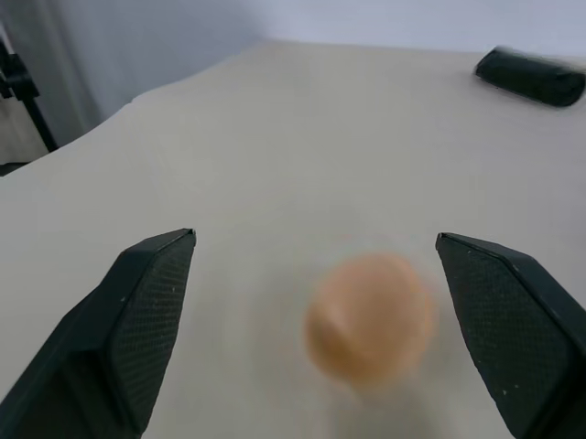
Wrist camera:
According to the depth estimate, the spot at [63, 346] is 57 millimeters from the camera.
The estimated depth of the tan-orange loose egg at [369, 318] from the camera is 130 millimeters.
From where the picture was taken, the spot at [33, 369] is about 55 millimeters away.
